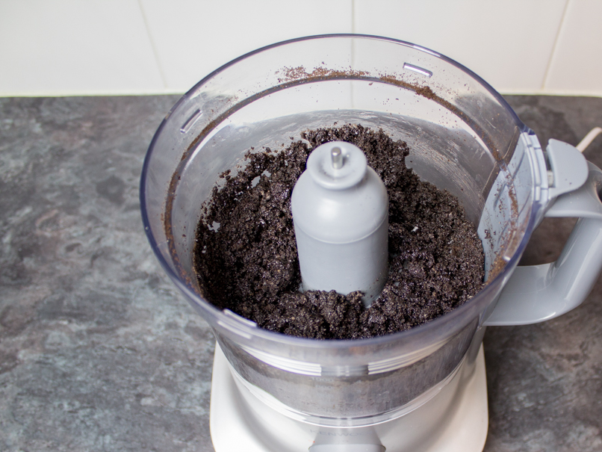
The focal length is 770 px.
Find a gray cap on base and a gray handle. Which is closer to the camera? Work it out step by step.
Gray cap on base: pixel (340, 221), depth ≈ 38.1 cm
Gray handle: pixel (572, 261), depth ≈ 43.3 cm
Depths: 38.1 < 43.3
Closer: gray cap on base
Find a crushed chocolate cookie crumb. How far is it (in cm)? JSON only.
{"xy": [270, 254], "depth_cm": 44.9}
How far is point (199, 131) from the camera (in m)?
0.44
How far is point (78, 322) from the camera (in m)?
0.60
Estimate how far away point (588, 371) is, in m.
0.58
